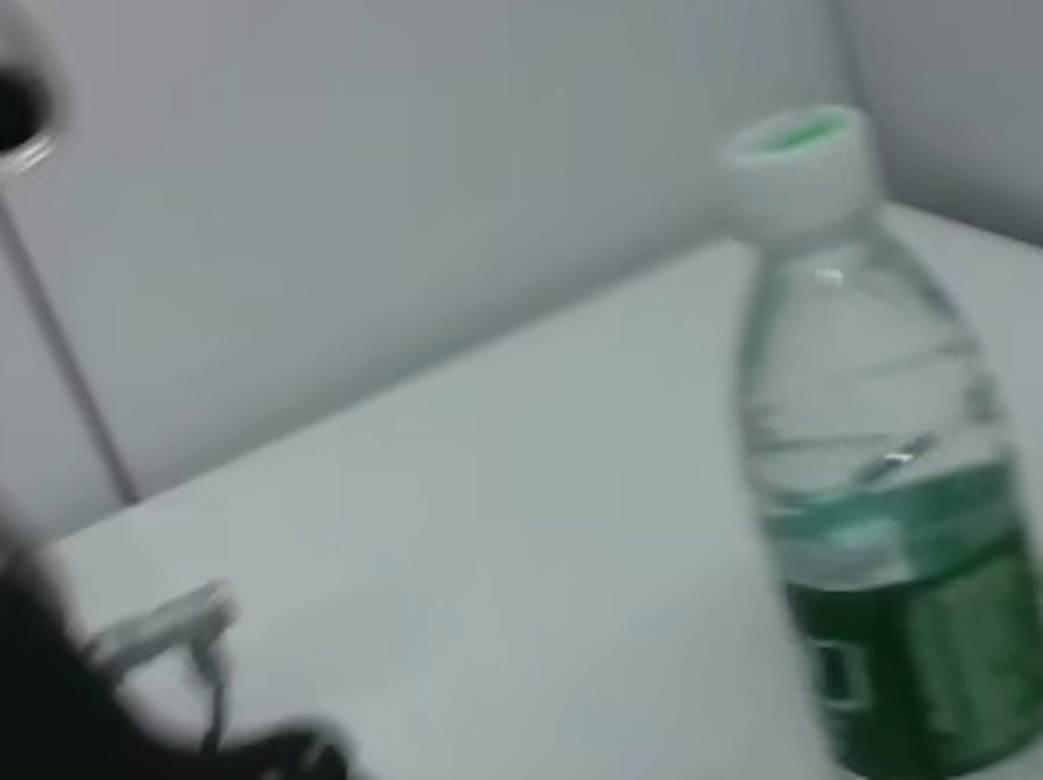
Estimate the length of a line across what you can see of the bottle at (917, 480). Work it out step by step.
Actual span ≈ 5.6 cm
Edge pixels: (761, 520), (1009, 458)
Span in pixels = √((1009 − 761)² + (520 − 458)²) = 256 px
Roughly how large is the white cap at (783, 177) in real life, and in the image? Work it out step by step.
Actual span ≈ 3.2 cm
Edge pixels: (728, 192), (877, 154)
Span in pixels = √((877 − 728)² + (192 − 154)²) = 154 px
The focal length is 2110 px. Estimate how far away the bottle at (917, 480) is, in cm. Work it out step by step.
Distance = focal length × actual span / span in pixels = 2110 × 5.6 / 256 = 46.2 cm
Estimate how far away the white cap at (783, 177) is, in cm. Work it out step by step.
Distance = focal length × actual span / span in pixels = 2110 × 3.2 / 154 = 43.8 cm
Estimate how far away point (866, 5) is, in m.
0.90
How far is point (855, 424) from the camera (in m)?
0.45
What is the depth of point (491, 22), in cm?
87.3
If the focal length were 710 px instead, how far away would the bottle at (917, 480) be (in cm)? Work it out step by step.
Distance = focal length × actual span / span in pixels = 710 × 5.6 / 256 = 15.5 cm
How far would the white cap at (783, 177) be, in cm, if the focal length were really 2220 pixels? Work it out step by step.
Distance = focal length × actual span / span in pixels = 2220 × 3.2 / 154 = 46.1 cm
